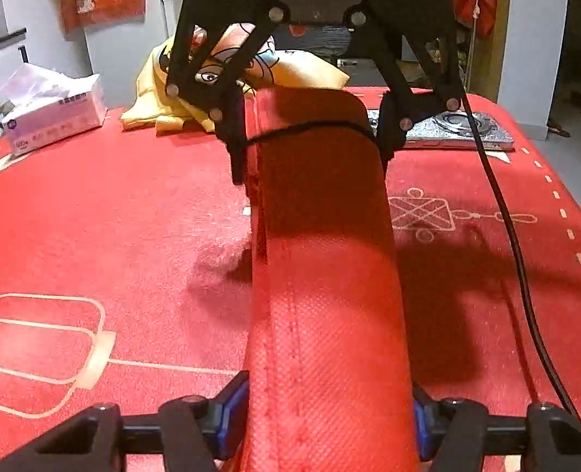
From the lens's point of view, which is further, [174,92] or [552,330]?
[174,92]

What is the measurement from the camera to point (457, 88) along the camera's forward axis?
192 mm

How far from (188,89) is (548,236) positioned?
236mm

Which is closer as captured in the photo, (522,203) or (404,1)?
(404,1)

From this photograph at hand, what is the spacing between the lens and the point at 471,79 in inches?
85.75

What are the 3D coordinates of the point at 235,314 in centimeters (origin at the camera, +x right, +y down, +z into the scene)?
(-2.7, 3.7, 19.3)

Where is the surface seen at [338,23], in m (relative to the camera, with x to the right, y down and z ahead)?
(0.021, -0.105, 0.180)

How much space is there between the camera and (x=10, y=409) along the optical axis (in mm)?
152

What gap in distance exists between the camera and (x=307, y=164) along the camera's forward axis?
0.179 m

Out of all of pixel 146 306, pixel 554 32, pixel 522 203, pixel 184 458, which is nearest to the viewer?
pixel 184 458

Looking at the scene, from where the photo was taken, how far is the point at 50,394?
0.160 m

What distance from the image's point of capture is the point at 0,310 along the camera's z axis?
8.22 inches

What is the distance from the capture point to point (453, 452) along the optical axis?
0.229ft

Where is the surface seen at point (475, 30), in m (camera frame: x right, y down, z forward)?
(0.970, -1.157, 1.871)

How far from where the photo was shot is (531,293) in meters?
0.184

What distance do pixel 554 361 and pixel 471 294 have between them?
0.186 feet

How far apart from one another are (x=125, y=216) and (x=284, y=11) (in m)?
0.176

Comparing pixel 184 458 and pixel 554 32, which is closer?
pixel 184 458

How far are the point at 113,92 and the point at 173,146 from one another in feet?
5.326

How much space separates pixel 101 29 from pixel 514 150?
179.3 cm

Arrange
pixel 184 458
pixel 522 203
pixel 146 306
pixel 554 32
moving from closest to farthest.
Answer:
pixel 184 458
pixel 146 306
pixel 522 203
pixel 554 32

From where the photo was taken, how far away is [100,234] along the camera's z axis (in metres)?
0.261

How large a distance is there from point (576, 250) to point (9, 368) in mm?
336
